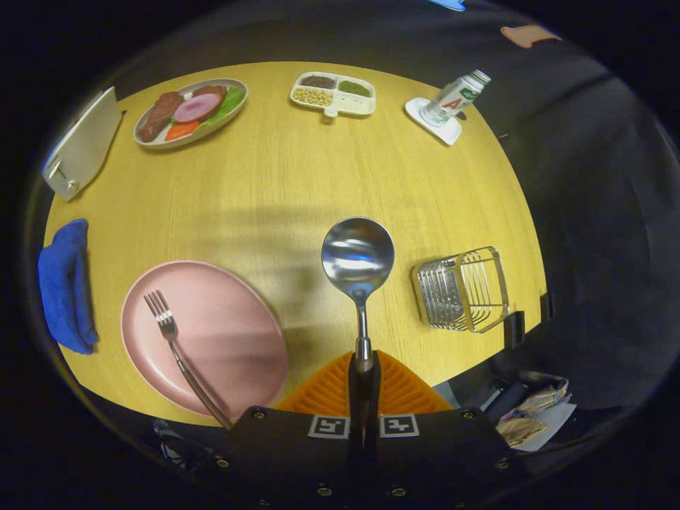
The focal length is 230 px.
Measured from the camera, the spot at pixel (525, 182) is 55.6 cm away.
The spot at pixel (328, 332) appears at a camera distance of 26.0 cm.
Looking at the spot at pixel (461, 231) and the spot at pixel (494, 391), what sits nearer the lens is the spot at pixel (461, 231).
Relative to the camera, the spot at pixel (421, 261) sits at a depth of 31.7 cm.
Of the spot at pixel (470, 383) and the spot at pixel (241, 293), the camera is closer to the spot at pixel (241, 293).
